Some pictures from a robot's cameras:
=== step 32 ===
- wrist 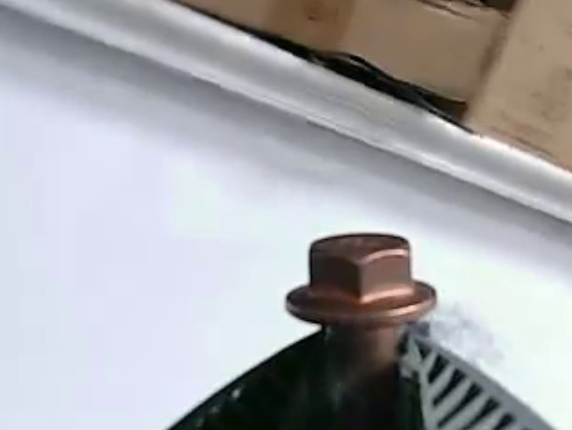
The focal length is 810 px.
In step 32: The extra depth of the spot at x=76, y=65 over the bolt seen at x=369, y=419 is three hundred four millimetres.
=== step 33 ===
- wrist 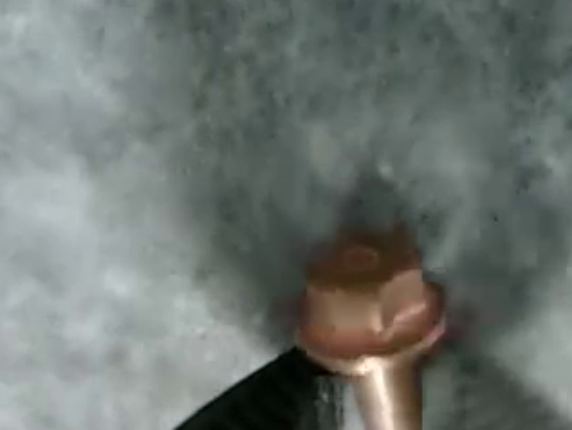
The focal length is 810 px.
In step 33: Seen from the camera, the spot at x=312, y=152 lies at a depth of one hundred seventeen millimetres.
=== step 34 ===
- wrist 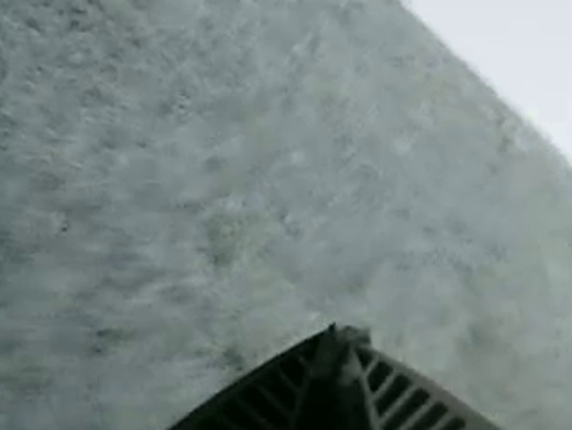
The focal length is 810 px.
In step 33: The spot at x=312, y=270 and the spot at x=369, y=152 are nineteen millimetres apart.
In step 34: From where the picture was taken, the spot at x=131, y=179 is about two hundred fifty-three millimetres away.
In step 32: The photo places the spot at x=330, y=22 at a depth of four hundred seventy-seven millimetres.
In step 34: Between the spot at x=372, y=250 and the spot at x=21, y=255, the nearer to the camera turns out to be the spot at x=21, y=255.
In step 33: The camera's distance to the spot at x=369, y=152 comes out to one hundred sixteen millimetres.
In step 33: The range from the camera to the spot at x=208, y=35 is one hundred twelve millimetres.
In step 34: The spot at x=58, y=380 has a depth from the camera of two hundred three millimetres.
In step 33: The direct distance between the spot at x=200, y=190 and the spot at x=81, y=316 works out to twenty-nine millimetres.
